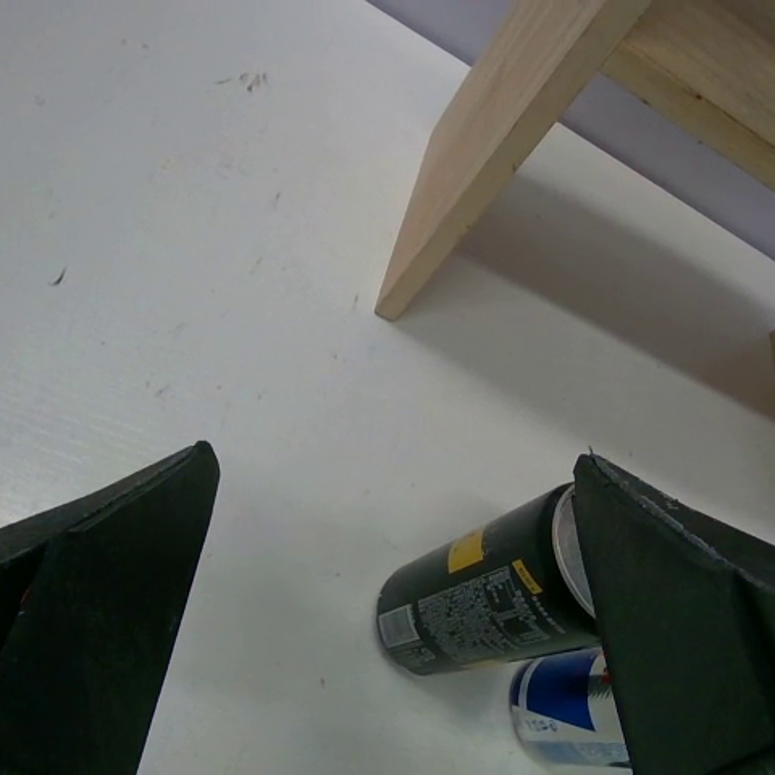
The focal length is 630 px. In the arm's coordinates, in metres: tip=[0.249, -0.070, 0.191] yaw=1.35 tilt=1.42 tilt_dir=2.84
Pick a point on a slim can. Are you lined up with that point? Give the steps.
Slim can: pixel (561, 695)
Going straight down, the gripper lands at: (223, 604)
Error right in the picture ~ 0.152 m
Error up in the picture ~ -0.034 m
Picture right, in the arm's axes = (cos(yaw), sin(yaw)) = (cos(1.35), sin(1.35)) = (0.219, 0.976)
Picture up, in the arm's axes = (-sin(yaw), cos(yaw)) = (-0.976, 0.219)
Move = error right * picture right + error up * picture up = 0.152 * (0.219, 0.976) + (-0.034) * (-0.976, 0.219) = (0.066, 0.141) m
New position = tip + move = (0.249, -0.070) + (0.066, 0.141) = (0.315, 0.071) m
Length of the move = sqrt(0.066**2 + 0.141**2) = 0.156 m
Lined up (within 0.02 m)? 0.156 >= 0.02, so no
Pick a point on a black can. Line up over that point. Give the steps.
Black can: pixel (501, 596)
Going straight down, the gripper lands at: (223, 604)
Error right in the picture ~ 0.077 m
Error up in the picture ~ -0.009 m
Picture right, in the arm's axes = (cos(yaw), sin(yaw)) = (cos(1.35), sin(1.35)) = (0.219, 0.976)
Picture up, in the arm's axes = (-sin(yaw), cos(yaw)) = (-0.976, 0.219)
Move = error right * picture right + error up * picture up = 0.077 * (0.219, 0.976) + (-0.009) * (-0.976, 0.219) = (0.026, 0.073) m
New position = tip + move = (0.249, -0.070) + (0.026, 0.073) = (0.275, 0.003) m
Length of the move = sqrt(0.026**2 + 0.073**2) = 0.077 m
Lined up already (within 0.02 m)? 0.077 >= 0.02, so no
